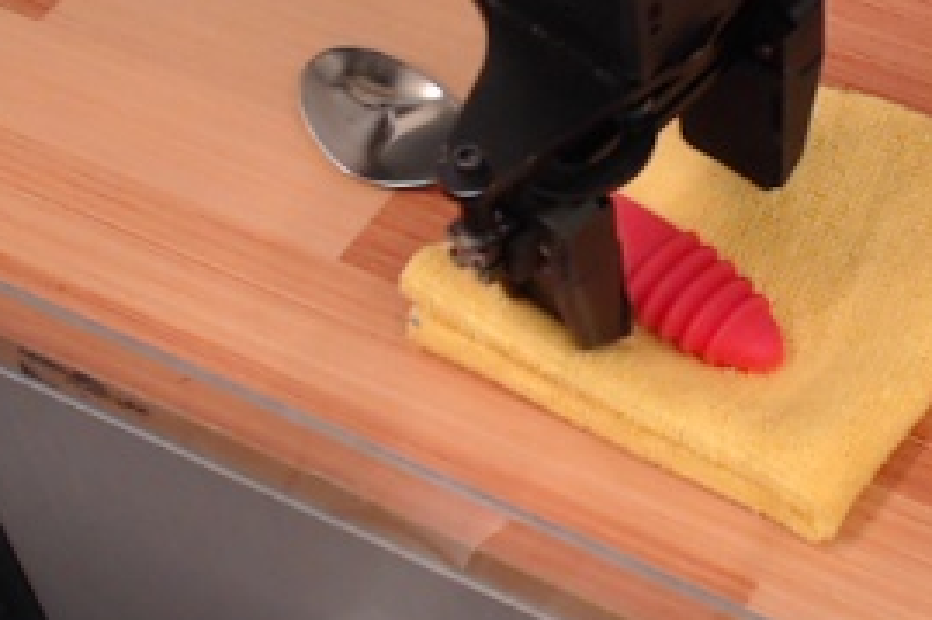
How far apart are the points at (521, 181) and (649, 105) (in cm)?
3.3
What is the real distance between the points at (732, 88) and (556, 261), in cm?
7.0
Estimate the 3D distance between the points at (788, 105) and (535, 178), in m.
0.069
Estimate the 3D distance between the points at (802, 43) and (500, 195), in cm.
7.2
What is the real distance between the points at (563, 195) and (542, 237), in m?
0.009
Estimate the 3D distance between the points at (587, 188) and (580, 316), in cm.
2.9
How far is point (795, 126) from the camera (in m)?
0.437
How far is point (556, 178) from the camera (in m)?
0.381
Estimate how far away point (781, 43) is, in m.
0.415
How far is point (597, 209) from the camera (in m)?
0.381
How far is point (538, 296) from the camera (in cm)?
42.1
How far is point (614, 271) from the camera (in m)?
0.399
